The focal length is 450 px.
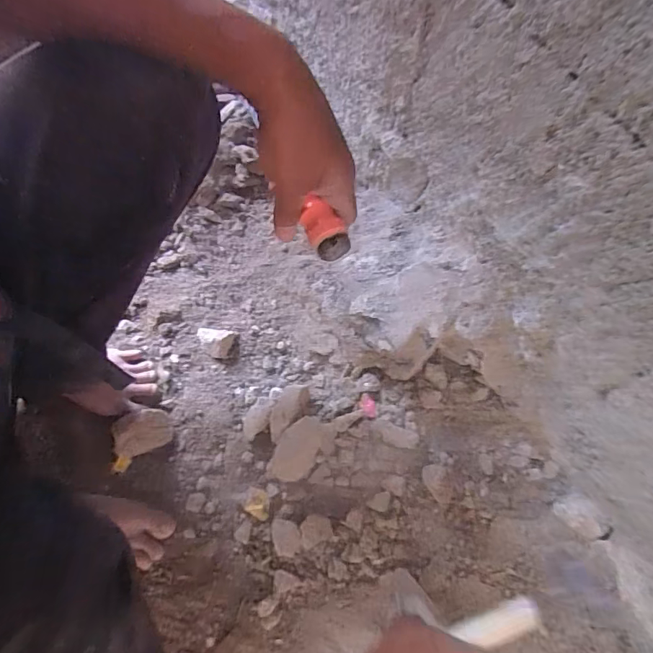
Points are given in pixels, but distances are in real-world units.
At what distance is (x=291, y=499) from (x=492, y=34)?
0.539 meters

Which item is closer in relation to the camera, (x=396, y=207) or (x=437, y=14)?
(x=437, y=14)

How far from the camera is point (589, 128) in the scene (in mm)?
306

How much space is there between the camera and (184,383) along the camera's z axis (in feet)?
2.158

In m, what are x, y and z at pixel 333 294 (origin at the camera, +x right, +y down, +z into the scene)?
(0.009, -0.044, 0.610)

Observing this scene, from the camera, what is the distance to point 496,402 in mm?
577

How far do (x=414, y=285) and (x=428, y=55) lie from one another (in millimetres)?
236

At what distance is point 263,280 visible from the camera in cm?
70.4

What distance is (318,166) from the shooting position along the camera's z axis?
33.7 centimetres

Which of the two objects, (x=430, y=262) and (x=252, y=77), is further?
(x=430, y=262)

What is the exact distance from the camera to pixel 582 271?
1.225ft

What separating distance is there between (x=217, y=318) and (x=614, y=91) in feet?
1.829

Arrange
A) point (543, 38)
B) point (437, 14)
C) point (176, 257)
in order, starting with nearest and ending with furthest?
point (543, 38)
point (437, 14)
point (176, 257)

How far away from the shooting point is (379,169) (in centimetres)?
62.7

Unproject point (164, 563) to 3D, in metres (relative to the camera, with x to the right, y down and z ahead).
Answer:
(-0.207, 0.302, 0.576)

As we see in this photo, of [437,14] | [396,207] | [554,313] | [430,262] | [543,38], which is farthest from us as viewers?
[396,207]

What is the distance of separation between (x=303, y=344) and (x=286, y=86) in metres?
0.388

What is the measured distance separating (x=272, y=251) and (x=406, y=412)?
0.326m

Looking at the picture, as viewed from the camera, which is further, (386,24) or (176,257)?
(176,257)

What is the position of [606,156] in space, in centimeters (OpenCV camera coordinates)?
(19.2, -11.7, 30.8)

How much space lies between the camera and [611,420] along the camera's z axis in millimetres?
429

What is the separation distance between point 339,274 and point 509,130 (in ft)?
0.958

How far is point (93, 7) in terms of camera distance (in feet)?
0.973
